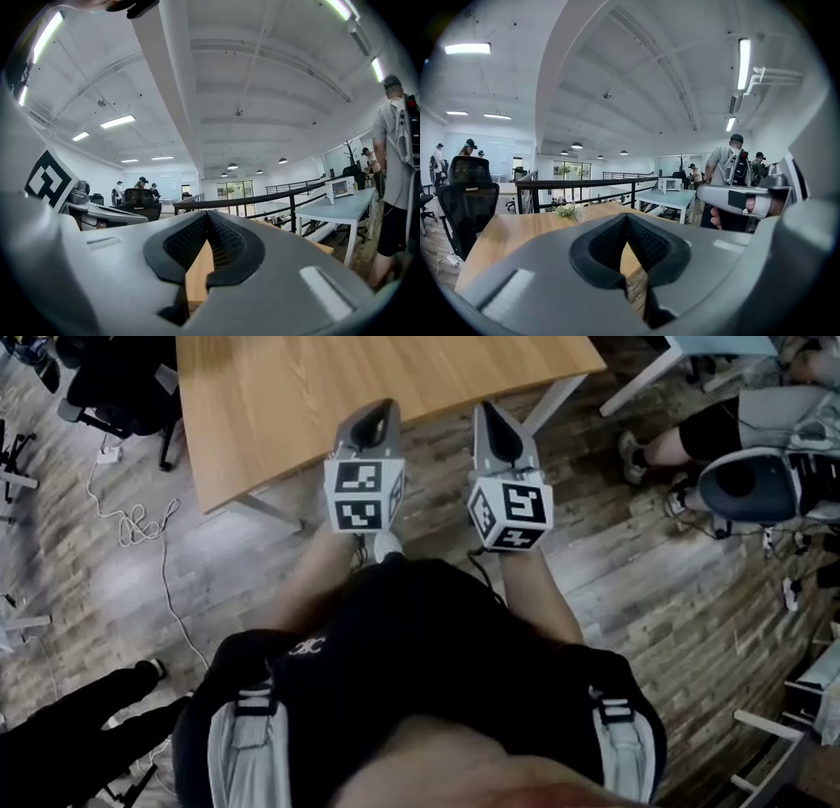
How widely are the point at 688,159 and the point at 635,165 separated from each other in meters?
3.341

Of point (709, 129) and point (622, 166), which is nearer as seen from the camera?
point (709, 129)

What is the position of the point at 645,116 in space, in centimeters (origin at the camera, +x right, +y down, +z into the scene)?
(75.5, -226.8, 421.8)

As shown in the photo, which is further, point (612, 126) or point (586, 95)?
point (612, 126)

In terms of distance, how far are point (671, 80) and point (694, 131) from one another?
3.849 m

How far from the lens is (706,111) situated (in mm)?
3144

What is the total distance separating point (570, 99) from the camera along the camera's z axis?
285.9 centimetres

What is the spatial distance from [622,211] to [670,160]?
5.628m

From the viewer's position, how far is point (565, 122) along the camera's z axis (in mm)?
4045

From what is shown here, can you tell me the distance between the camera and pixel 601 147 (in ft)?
22.585

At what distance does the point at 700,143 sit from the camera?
4610 millimetres

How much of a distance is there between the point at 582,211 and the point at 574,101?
12.792 feet

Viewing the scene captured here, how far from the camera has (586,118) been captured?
163.54 inches

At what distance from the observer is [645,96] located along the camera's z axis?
115.53 inches

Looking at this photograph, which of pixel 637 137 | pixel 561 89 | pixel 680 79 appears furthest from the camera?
pixel 637 137

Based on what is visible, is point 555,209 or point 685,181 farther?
point 685,181

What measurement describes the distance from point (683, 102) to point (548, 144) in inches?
291.35

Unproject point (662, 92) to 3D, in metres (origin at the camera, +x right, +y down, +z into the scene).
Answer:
(1.068, -2.373, 2.625)

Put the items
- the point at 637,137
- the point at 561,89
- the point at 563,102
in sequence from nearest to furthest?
1. the point at 561,89
2. the point at 563,102
3. the point at 637,137

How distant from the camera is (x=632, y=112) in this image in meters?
3.922

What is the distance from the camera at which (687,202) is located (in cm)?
123.7

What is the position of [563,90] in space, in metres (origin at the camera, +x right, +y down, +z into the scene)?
(-2.120, -2.483, 2.415)

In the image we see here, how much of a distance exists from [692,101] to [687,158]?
3723 millimetres
